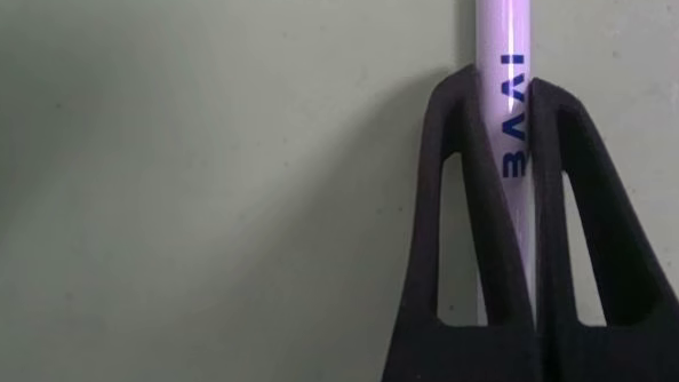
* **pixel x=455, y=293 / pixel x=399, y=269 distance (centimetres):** 1.1
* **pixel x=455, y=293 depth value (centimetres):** 13.2
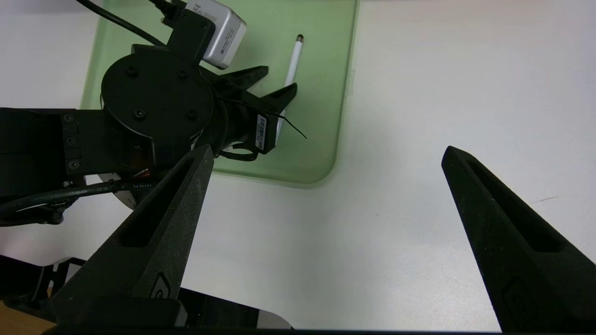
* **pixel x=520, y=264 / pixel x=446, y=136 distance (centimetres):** 26.1
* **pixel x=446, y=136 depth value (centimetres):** 30.9
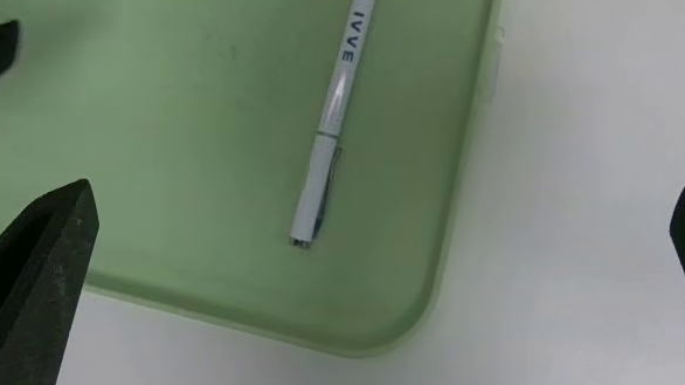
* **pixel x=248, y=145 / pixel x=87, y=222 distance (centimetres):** 21.4
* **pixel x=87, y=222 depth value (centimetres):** 11.5
